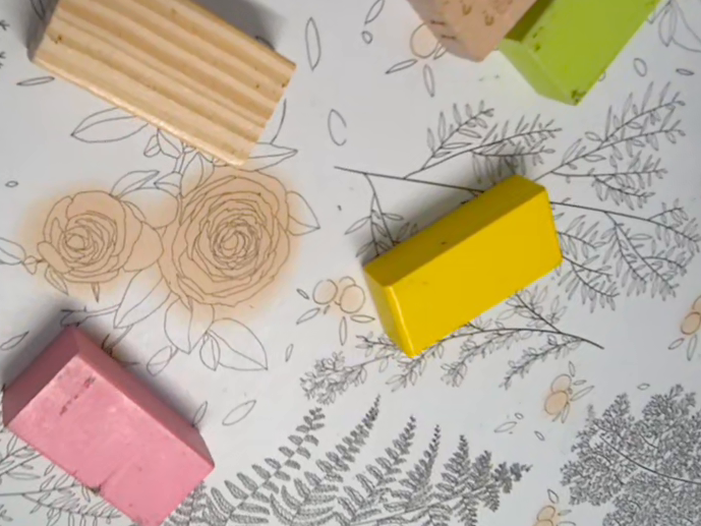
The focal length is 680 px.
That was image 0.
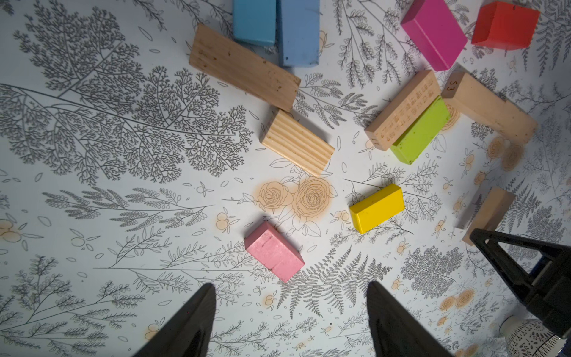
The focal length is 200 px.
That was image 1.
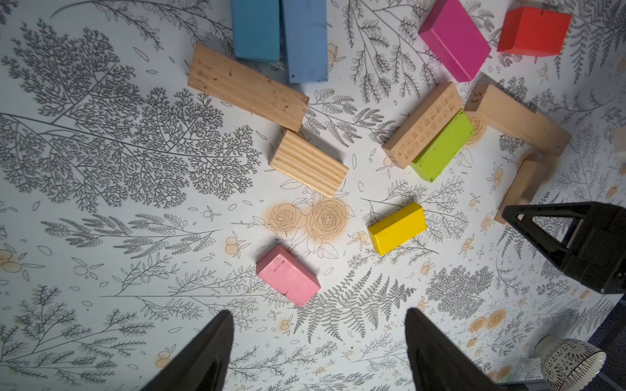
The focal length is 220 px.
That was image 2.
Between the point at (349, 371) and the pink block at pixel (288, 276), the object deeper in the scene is the point at (349, 371).
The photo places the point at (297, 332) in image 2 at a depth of 9.8 inches.
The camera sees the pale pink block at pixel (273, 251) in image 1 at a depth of 7.5 inches.
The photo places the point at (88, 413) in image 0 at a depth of 7.1 inches.
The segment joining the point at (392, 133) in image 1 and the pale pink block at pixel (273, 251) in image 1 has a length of 6.1 inches.
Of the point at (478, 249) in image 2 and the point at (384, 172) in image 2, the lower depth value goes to the point at (384, 172) in image 2.
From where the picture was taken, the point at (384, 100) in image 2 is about 7.4 inches away.
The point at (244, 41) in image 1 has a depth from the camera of 5.4 inches.
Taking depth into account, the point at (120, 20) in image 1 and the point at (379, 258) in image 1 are 12.6 inches apart.
